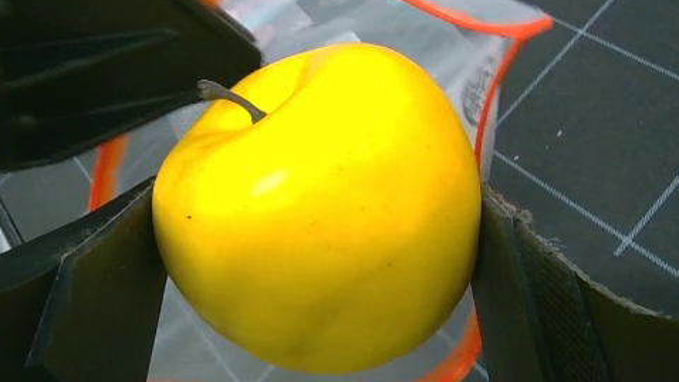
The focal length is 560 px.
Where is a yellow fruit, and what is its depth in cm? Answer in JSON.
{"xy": [317, 225], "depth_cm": 10.1}
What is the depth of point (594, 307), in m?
0.076
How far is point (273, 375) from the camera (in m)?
0.335
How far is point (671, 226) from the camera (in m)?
0.304
